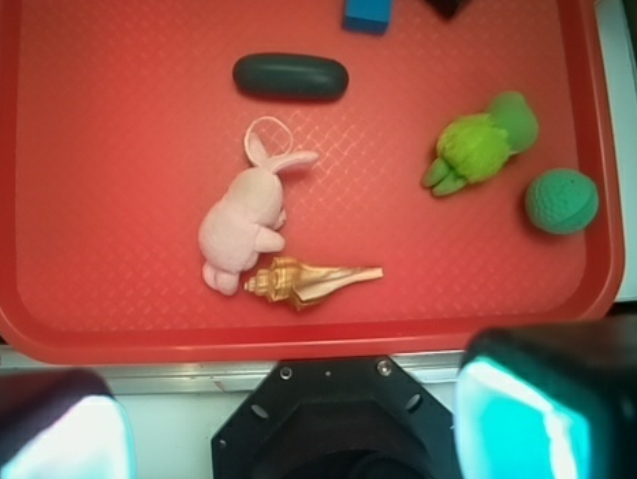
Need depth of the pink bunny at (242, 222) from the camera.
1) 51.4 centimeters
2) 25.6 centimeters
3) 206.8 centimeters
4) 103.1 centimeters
2)
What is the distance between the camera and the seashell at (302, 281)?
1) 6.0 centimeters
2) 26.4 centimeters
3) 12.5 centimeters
2)
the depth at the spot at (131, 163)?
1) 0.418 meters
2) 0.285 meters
2)
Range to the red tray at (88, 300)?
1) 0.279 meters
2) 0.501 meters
1)
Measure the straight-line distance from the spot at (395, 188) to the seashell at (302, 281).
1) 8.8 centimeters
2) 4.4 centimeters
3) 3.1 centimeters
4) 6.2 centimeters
1)
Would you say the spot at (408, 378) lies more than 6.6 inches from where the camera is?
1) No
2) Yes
2)
